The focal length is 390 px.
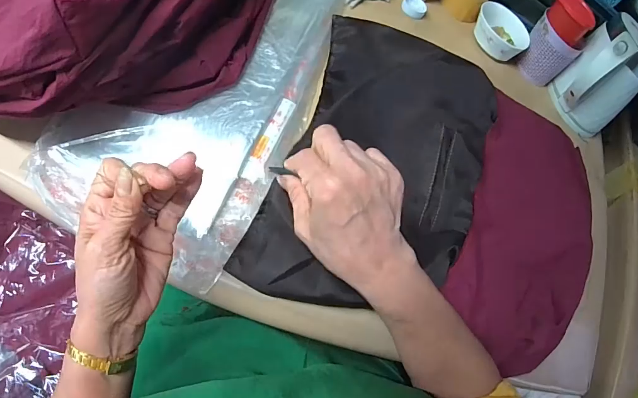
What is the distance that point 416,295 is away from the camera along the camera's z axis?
0.295 meters

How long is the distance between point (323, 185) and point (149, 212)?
0.410 feet

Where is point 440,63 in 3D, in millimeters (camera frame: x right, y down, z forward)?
(174, -178, 493)

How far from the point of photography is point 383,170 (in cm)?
29.0

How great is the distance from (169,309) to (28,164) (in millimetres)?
242

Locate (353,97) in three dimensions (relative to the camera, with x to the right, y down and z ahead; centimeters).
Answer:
(4.3, -11.6, 44.1)

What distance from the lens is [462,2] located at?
57.5 cm

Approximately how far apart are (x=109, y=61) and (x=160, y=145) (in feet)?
0.390

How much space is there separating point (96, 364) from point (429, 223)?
0.372 metres

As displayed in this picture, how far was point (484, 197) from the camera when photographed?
47.1 centimetres

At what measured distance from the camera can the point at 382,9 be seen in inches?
21.94

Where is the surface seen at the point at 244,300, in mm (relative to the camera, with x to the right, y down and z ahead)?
(-73, 106, 385)

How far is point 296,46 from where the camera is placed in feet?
1.581

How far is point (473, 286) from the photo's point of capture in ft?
1.369

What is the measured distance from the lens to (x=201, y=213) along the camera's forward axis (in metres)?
0.398

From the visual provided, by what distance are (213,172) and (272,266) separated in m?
0.131

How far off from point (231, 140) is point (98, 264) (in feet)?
0.810

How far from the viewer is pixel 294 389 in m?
0.270
